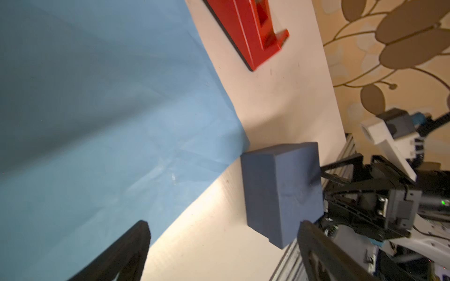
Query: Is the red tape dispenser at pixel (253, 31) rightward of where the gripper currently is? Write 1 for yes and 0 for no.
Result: 1
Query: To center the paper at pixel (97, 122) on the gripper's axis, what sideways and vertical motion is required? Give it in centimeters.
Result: left 13.5cm and up 2.8cm
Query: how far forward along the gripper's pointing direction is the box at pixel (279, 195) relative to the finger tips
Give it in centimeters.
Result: approx. 11.0cm
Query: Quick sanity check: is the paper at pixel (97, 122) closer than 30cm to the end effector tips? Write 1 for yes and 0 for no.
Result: 1
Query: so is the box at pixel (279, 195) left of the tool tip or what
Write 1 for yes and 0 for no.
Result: 0
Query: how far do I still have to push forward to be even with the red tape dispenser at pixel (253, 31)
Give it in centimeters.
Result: approx. 22.6cm
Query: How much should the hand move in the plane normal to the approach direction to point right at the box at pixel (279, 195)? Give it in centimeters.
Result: right 8.2cm and down 8.5cm
